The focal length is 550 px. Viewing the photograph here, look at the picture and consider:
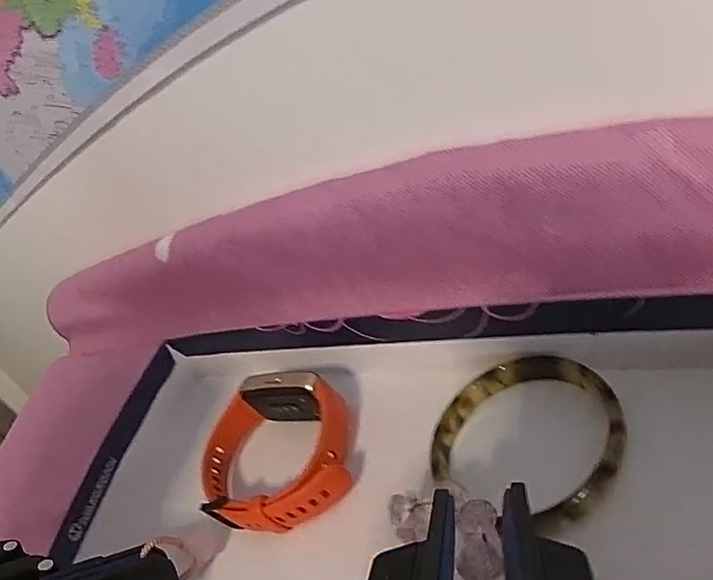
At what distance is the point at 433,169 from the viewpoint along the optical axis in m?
0.24

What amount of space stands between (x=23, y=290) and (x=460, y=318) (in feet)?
2.27

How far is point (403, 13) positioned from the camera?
206 mm

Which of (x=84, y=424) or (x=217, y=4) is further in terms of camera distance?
(x=84, y=424)

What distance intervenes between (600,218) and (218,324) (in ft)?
0.84

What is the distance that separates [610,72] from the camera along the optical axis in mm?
183

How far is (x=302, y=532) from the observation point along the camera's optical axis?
179 millimetres

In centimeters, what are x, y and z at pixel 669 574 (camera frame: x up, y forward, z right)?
(-7.0, 10.5, 7.6)

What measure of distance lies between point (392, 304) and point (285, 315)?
81 millimetres

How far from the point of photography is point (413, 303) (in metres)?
0.28

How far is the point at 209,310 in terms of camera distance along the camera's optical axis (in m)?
0.37

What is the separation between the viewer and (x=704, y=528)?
0.355 ft

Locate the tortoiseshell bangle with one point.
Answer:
[522,374]

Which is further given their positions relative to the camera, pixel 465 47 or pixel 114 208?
pixel 114 208

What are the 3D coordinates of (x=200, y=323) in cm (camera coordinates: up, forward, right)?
(-2.1, 37.6, -11.2)

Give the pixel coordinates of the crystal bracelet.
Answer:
[479, 557]

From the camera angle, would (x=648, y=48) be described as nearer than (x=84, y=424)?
Yes

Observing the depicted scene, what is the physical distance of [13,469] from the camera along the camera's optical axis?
38.8 centimetres

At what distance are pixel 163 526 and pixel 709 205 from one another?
26.7cm
